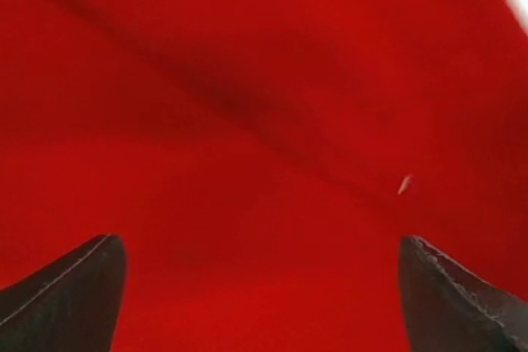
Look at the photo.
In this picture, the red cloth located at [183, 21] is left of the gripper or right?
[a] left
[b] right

a

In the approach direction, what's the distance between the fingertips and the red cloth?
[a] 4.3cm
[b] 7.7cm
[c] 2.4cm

b

